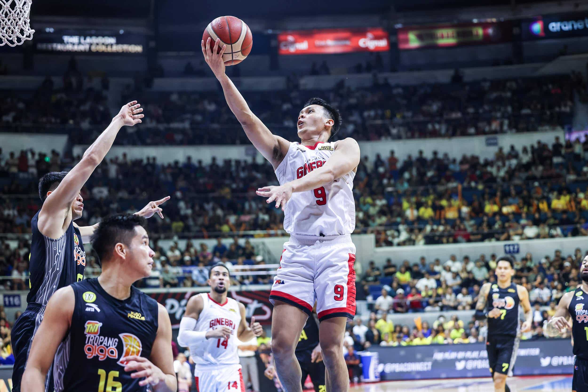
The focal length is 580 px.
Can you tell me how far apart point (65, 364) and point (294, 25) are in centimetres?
3044

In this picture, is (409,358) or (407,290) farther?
(407,290)

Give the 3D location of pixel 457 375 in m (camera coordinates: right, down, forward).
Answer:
(4.44, 4.90, 15.73)

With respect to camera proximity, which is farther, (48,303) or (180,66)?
(180,66)

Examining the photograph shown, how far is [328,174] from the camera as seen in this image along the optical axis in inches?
193

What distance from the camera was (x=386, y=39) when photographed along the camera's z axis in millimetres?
31109

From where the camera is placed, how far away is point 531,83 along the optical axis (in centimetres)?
2895

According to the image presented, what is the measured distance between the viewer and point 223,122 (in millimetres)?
28906

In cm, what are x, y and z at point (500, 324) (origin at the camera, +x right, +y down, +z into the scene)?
(359, 223, 1002)

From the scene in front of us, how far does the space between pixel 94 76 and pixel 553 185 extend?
73.8 feet

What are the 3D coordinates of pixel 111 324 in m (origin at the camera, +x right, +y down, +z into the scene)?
(-1.06, 0.75, 3.37)

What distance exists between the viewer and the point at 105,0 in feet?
98.6

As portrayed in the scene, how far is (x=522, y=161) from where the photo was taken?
25.6m

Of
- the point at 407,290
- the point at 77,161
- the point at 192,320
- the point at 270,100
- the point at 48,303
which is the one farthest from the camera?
the point at 270,100

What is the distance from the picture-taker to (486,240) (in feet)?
72.0

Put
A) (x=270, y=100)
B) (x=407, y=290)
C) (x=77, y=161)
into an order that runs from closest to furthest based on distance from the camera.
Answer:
(x=407, y=290)
(x=77, y=161)
(x=270, y=100)

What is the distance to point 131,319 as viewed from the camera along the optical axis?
3445mm

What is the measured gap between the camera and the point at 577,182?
2358 centimetres

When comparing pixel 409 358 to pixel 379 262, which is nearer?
pixel 409 358

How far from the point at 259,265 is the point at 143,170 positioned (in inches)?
352

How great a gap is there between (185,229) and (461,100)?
15538 mm

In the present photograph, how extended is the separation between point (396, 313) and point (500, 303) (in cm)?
883

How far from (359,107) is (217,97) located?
7391 millimetres
